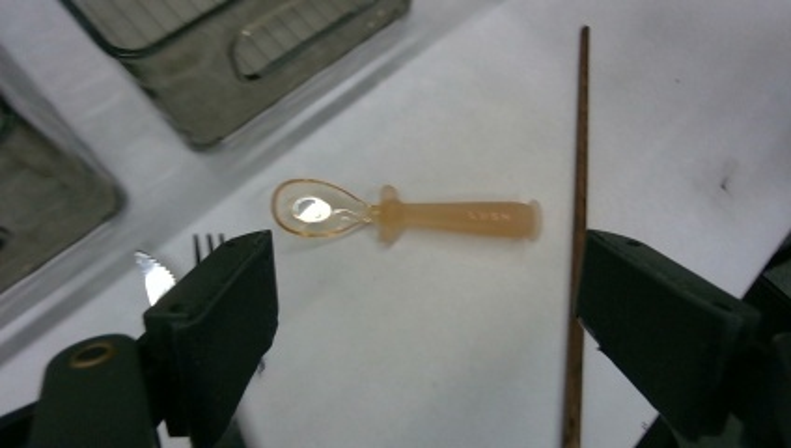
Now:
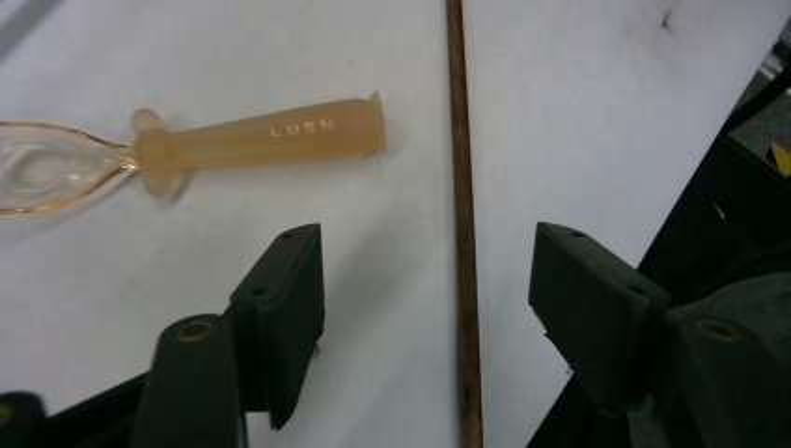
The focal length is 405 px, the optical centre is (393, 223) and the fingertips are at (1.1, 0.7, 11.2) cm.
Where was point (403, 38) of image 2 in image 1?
[547, 167]
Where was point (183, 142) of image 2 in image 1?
[408, 210]
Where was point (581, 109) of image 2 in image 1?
[661, 234]
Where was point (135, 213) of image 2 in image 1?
[362, 250]
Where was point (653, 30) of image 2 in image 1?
[715, 189]
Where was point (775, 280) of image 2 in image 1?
out of view
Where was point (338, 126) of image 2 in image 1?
[512, 218]
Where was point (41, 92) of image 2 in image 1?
[323, 162]
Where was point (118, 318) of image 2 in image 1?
[340, 318]
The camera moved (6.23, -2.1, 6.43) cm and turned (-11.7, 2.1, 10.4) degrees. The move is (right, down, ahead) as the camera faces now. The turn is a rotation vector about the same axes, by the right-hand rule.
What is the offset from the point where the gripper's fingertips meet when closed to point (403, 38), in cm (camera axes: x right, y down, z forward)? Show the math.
In image 1: (547, 167)
Lens distortion: small
With the camera's turn undone = (547, 167) rotated by (11.7, -2.1, -10.4) degrees = (518, 53)
Disparity in x = 518 − 403 = 115 px
Pixels from centre = 518 − 393 = 125 px
Depth = (focal length × move right − pixels from centre × move ahead) ÷ disparity = (405 × 6.23 − 125 × 6.43) ÷ 115 = (2523.15 − 803.75) ÷ 115 = 1719.4 ÷ 115 = 15.0 cm
Right of the camera = (x − centre x) × depth ÷ focal length = (403 − 393) × 15.0 ÷ 405 = 0.4 cm
Down from the camera = (y − centre y) × depth ÷ focal length = (38 − 223) × 15.0 ÷ 405 = -6.9 cm
Offset = (right, down, depth) − fingertips = (0.4, -6.9, 15.0) − (1.1, 0.7, 11.2) = (-0.7, -7.6, 3.8) cm
Between the fingers? no
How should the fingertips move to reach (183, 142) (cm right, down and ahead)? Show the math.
In image 1: (408, 210)
Lens distortion: small
With the camera's turn undone = (408, 210) rotated by (11.7, -2.1, -10.4) degrees = (383, 125)
Disparity in x = 383 − 183 = 200 px
Pixels from centre = 383 − 393 = -10 px
Depth = (focal length × move right − pixels from centre × move ahead) ÷ disparity = (405 × 6.23 − (-10) × 6.43) ÷ 200 = (2523.15 − (-64.3)) ÷ 200 = 2587.45 ÷ 200 = 12.9 cm
Right of the camera = (x − centre x) × depth ÷ focal length = (183 − 393) × 12.9 ÷ 405 = -6.7 cm
Down from the camera = (y − centre y) × depth ÷ focal length = (142 − 223) × 12.9 ÷ 405 = -2.6 cm
Offset = (right, down, depth) − fingertips = (-6.7, -2.6, 12.9) − (1.1, 0.7, 11.2) = (-7.8, -3.3, 1.7) cm
Between the fingers? no
